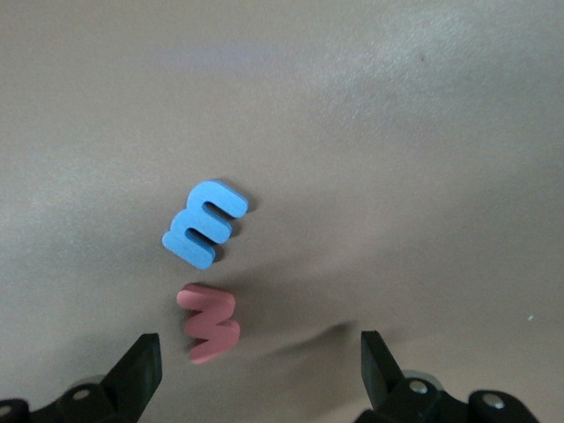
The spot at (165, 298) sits 16.0 centimetres from the camera.
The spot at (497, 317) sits 16.2 centimetres from the camera.
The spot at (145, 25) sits 14.1 centimetres from the camera.
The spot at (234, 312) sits 16.1 centimetres from the camera.
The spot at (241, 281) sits 15.9 centimetres from the camera.
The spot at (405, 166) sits 15.0 centimetres from the camera.
